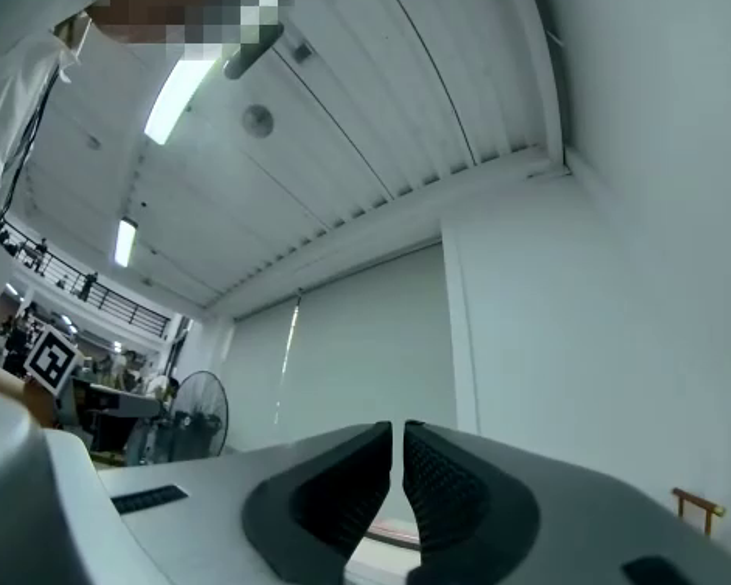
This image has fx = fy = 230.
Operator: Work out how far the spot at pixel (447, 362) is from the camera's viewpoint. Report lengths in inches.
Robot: 52.7 inches.
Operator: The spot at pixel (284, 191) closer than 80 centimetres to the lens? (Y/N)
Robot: N
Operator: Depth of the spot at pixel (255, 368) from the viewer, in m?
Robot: I'd say 2.682 metres.
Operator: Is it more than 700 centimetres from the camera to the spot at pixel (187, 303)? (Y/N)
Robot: N
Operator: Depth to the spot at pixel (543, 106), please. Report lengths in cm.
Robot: I'd say 94.4 centimetres.
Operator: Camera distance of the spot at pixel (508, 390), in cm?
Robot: Close to 89.7 centimetres.
